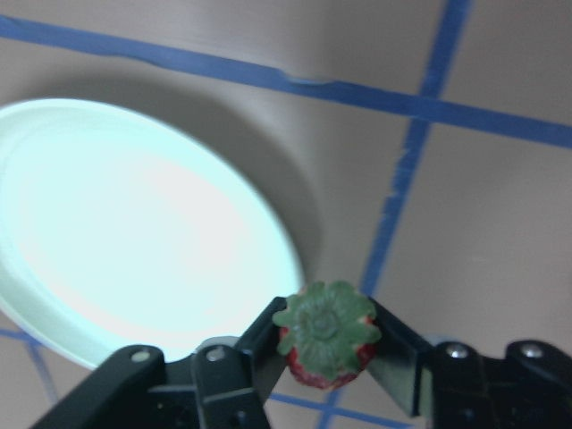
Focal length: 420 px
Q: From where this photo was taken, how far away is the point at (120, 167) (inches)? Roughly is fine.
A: Around 8 in.
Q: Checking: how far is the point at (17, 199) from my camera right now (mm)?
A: Around 222 mm.
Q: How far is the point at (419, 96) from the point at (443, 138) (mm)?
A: Around 22 mm.
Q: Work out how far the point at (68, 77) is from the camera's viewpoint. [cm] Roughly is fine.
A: Around 19 cm.
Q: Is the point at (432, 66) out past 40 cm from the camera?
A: No.
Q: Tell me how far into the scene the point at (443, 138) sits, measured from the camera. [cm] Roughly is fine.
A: Around 18 cm.
